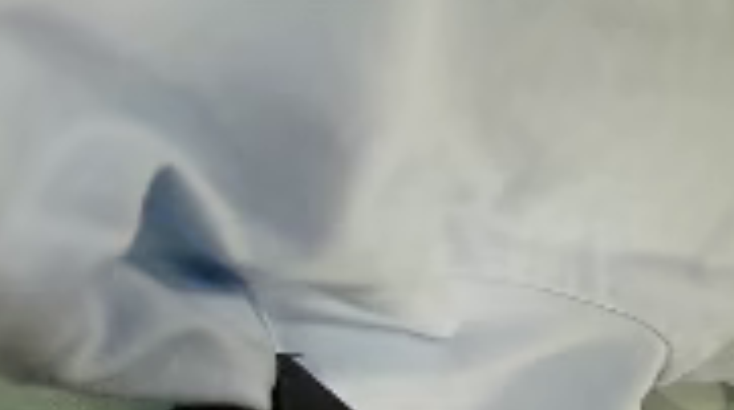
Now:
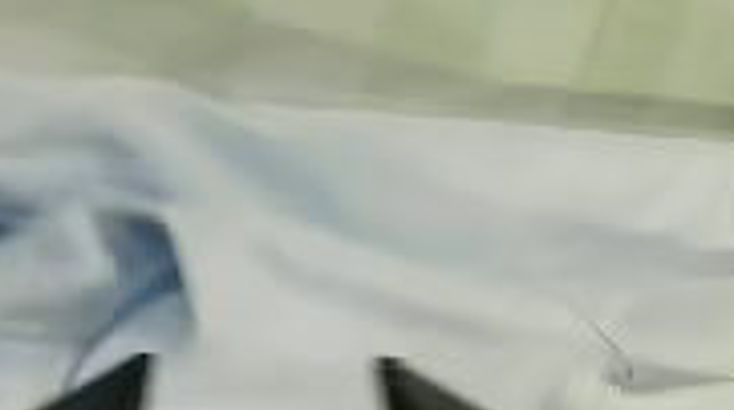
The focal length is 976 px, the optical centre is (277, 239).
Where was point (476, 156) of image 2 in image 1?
out of view
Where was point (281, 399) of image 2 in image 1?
out of view
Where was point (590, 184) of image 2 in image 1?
out of view
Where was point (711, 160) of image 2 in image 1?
out of view
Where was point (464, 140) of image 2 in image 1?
out of view
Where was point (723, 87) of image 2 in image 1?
out of view
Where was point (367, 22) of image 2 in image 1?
out of view
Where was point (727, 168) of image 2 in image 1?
out of view
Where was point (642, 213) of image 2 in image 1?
out of view
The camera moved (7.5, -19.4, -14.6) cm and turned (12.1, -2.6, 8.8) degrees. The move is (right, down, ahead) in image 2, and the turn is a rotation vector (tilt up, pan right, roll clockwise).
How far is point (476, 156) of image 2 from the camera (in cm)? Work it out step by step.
Match in image 1: out of view, so can't triangulate
Depth by eye ≈ 28.7 cm
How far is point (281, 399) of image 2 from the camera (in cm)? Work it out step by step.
Match in image 1: out of view, so can't triangulate
Depth by eye ≈ 28.2 cm
